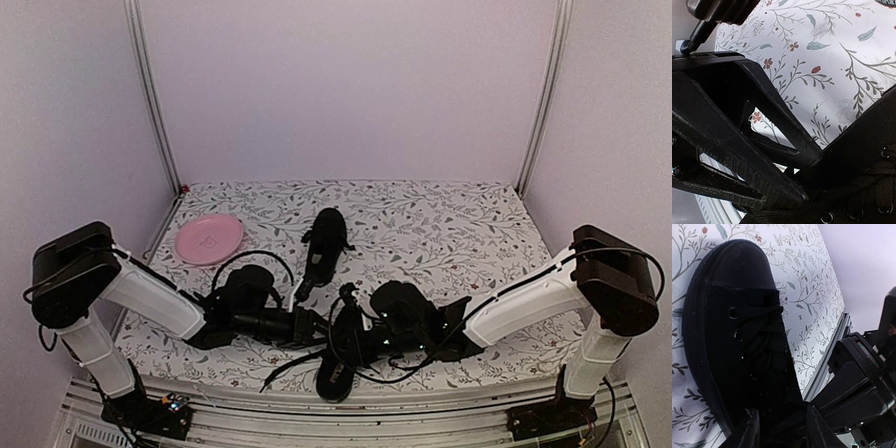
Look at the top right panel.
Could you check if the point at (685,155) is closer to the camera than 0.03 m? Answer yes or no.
No.
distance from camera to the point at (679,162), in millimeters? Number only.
67
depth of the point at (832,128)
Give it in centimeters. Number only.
13.8
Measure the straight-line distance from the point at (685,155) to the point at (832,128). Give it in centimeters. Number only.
11.7
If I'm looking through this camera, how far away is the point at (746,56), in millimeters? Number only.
261
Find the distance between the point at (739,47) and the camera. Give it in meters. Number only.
0.289
